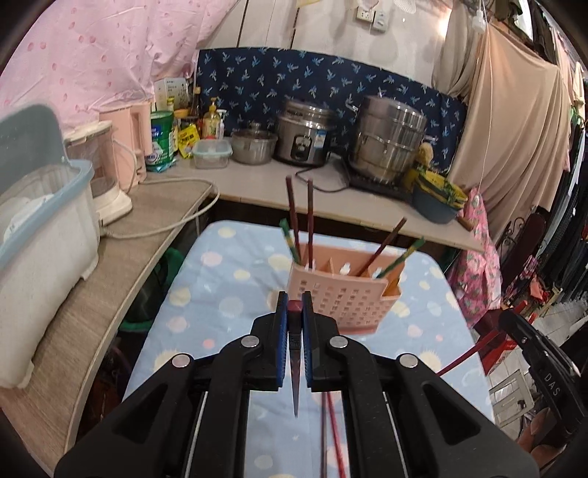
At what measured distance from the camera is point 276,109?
1006 mm

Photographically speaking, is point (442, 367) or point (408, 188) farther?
point (408, 188)

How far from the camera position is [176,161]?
75.0cm

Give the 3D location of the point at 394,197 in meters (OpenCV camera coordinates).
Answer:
(0.404, -0.166, 0.850)

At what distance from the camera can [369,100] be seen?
27.36 inches

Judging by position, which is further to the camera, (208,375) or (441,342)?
(441,342)

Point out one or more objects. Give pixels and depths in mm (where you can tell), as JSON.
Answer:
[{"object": "dark red chopstick", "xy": [295, 368]}, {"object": "dotted blue tablecloth", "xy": [228, 272], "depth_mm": 452}]

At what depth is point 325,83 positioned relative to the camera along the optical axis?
89.1 cm

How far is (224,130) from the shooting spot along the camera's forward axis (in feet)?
3.63

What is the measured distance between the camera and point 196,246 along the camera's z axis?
0.49 meters

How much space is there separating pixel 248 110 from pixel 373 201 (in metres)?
0.79

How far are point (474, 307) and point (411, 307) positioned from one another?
0.74 meters

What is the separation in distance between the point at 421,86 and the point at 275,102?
0.77m

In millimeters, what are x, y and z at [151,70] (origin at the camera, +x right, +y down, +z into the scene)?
(-589, -693, 591)

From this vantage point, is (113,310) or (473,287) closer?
(113,310)

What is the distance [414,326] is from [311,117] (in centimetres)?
77.4

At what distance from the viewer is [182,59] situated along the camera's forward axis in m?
0.70

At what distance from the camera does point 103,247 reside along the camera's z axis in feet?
1.11
